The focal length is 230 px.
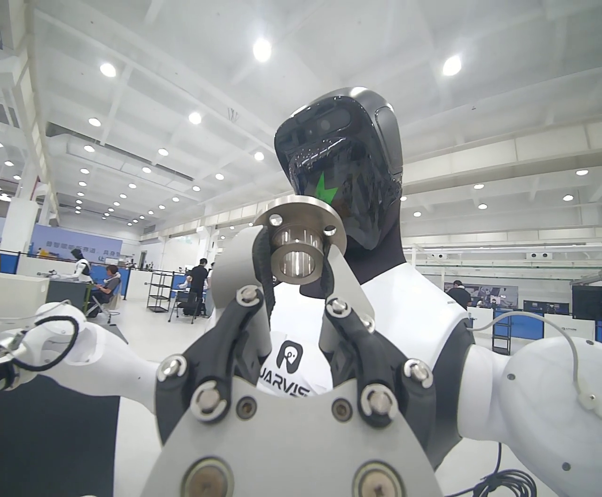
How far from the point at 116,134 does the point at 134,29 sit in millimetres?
2868

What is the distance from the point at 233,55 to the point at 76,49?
2.975 meters

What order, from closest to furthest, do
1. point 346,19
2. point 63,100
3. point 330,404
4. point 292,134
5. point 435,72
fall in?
1. point 330,404
2. point 292,134
3. point 346,19
4. point 435,72
5. point 63,100

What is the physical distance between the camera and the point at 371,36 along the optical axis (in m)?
3.668

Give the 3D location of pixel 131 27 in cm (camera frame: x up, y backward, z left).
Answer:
(393.3, -353.3, 284.0)

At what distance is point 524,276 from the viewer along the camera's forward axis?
614.1cm

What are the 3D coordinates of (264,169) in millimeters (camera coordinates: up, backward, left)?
(2436, -6623, 866)

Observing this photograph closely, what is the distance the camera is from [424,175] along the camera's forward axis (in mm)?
6085

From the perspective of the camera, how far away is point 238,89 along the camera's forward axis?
4.586 metres

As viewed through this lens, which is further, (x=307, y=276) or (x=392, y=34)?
(x=392, y=34)

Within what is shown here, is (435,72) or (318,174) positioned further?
(435,72)

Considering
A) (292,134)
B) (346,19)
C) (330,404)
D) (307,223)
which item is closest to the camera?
(330,404)

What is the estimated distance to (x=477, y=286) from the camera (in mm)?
6725

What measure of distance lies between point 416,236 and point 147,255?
346.38 inches

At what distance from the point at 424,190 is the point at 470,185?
1.173 metres

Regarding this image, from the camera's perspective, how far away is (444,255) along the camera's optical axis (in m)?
7.359

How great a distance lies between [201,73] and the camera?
431.0 cm

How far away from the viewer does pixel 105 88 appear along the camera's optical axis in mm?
4412

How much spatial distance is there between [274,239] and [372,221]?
21.4cm

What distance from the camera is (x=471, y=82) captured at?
4150 millimetres

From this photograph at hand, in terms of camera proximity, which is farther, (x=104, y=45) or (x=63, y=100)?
(x=63, y=100)

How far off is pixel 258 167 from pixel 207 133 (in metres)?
1.632

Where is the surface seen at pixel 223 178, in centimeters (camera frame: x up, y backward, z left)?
(231.7, -708.9, 221.5)
